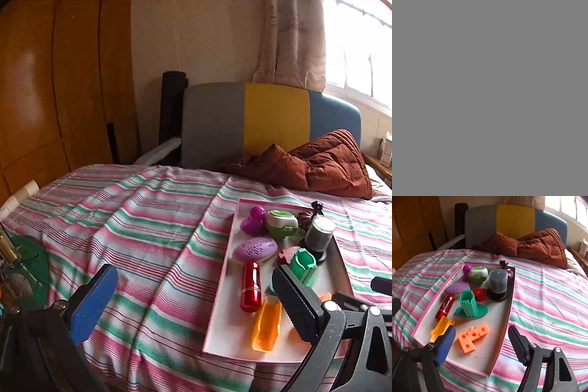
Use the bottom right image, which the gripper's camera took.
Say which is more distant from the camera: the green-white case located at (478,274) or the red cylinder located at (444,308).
the green-white case
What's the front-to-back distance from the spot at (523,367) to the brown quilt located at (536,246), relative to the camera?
about 9 inches
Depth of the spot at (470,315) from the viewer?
about 8 inches
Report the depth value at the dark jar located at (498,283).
about 8 inches
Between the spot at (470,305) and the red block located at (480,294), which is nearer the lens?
the spot at (470,305)
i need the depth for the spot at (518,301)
about 9 inches
